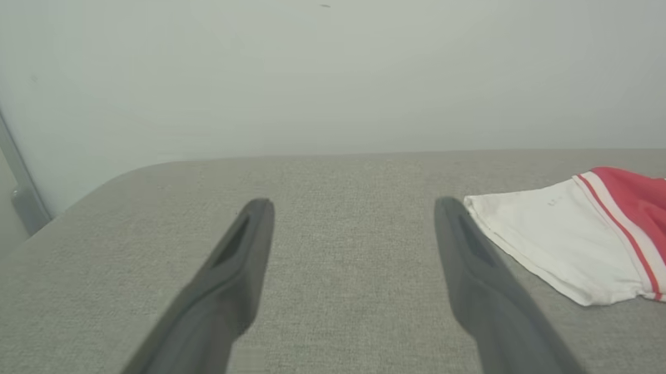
Question: Need the closer of the surface at (453, 225) and the surface at (47, 194) to the camera.
Answer: The surface at (453, 225)

Question: Need the closer of the surface at (377, 184) and the surface at (72, 91) to the camera.
Answer: The surface at (377, 184)

Question: Need the closer of the surface at (205, 357) and the surface at (259, 113) to the camera.
Answer: The surface at (205, 357)

Question: depth of the surface at (640, 72)
[inches]
Answer: 21.8 in

